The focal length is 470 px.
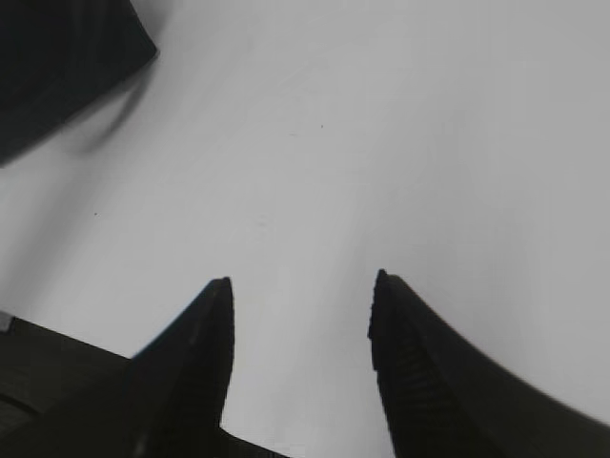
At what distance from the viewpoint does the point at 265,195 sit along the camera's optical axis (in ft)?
1.404

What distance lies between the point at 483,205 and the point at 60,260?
1.225 ft

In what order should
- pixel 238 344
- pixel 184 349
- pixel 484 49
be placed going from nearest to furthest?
1. pixel 184 349
2. pixel 238 344
3. pixel 484 49

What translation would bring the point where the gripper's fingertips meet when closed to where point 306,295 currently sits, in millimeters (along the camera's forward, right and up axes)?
(269, 1, -45)

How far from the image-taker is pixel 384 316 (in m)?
0.109

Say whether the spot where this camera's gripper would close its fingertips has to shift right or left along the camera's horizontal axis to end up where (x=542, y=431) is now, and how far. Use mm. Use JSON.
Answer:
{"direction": "right", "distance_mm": 31}

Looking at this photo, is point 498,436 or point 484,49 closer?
point 498,436

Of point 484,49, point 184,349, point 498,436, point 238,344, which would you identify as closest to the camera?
point 498,436

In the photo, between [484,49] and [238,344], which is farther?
[484,49]

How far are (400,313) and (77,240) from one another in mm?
382

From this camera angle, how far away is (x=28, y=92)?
415 millimetres

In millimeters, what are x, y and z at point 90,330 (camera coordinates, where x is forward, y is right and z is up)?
(379, -175, -96)

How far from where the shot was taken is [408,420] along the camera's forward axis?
94mm

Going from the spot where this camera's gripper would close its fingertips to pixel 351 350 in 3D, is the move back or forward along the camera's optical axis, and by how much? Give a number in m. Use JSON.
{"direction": "forward", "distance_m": 0.251}

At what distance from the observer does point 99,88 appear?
462mm

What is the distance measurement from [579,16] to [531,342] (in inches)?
14.32

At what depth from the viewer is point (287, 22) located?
1.673 feet

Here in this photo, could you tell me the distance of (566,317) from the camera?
1.257 ft

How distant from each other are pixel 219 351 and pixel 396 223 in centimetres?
33.0

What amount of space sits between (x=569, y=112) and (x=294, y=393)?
1.218 feet

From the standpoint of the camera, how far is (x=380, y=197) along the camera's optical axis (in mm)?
427

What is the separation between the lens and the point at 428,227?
0.415 meters

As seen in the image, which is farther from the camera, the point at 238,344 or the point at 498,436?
the point at 238,344

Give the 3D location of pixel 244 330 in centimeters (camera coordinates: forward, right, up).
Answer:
(37.9, -5.1, -9.6)

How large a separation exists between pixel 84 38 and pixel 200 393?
42.0cm

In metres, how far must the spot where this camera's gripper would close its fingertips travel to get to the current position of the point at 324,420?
0.265

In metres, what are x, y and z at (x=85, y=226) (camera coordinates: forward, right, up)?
(0.415, -0.196, -0.013)
